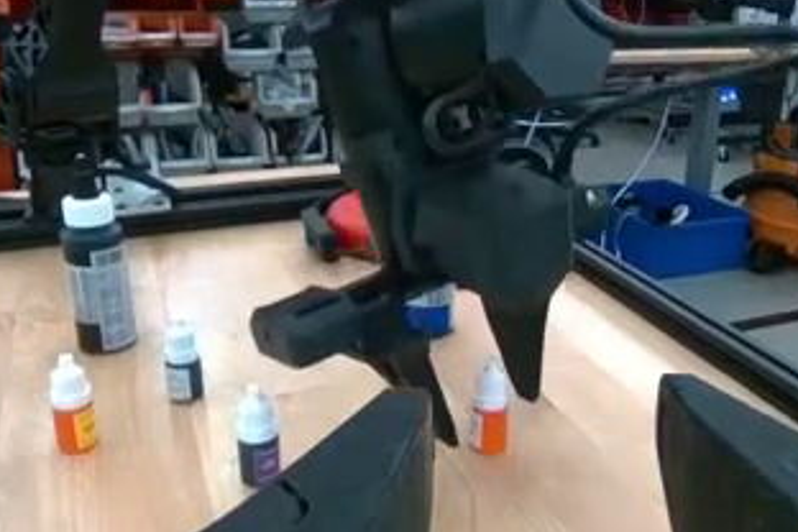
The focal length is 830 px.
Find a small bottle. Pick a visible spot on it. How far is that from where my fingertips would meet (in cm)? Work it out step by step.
Where the fingertips would meet: pixel (547, 404), depth ~ 10.9 cm
Small bottle: pixel (67, 379), depth ~ 40.1 cm
Ahead = object depth - fingertip depth = 40.1 - 10.9 = 29.2 cm
Right of the fingertips ~ -20.5 cm
Down from the fingertips ~ 3.8 cm
Total distance = sqrt(ahead**2 + right**2 + down**2) = sqrt(29.2**2 + (-20.5)**2 + 3.8**2) = 35.9 cm
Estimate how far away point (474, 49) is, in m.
0.30
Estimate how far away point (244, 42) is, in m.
2.32
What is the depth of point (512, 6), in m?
0.29
